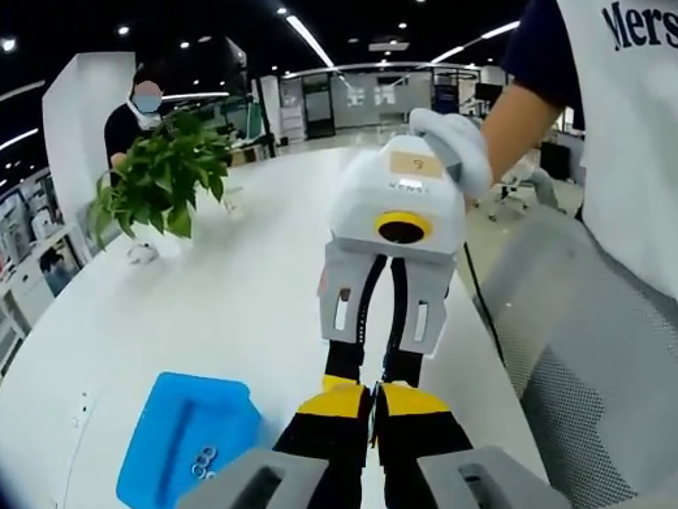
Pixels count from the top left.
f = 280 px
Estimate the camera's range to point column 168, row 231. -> ~20.5 inches
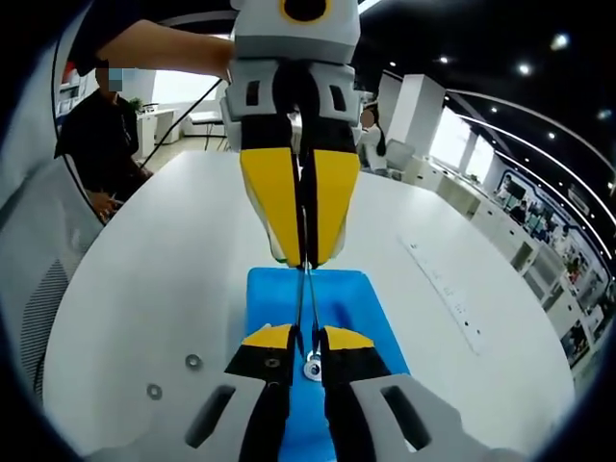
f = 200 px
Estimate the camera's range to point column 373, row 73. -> ~50.2 inches
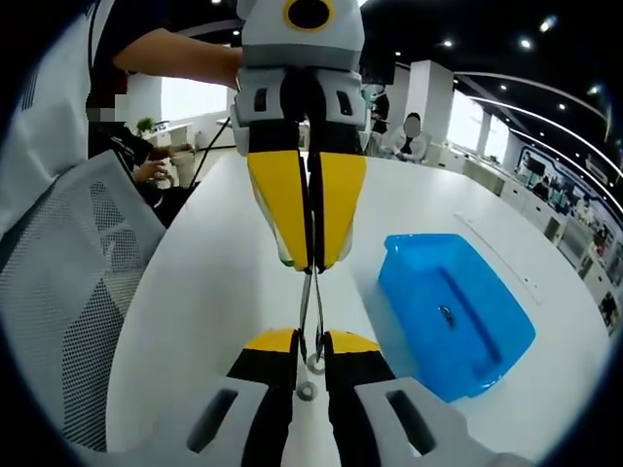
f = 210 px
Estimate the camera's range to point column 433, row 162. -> ~119.3 inches
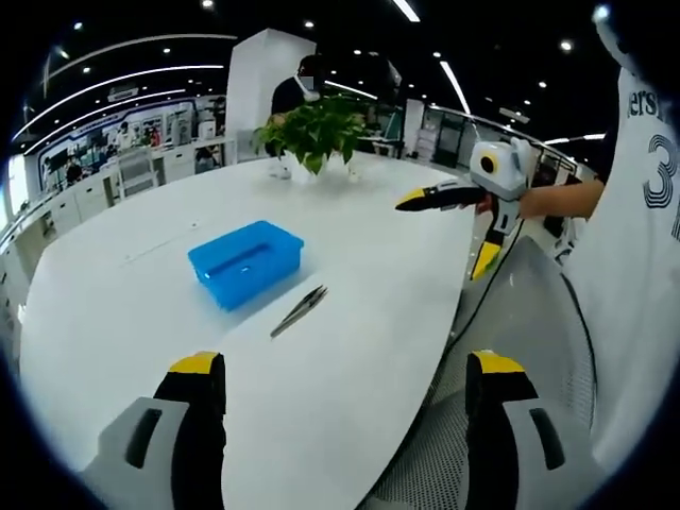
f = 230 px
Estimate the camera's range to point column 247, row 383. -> ~8.2 inches
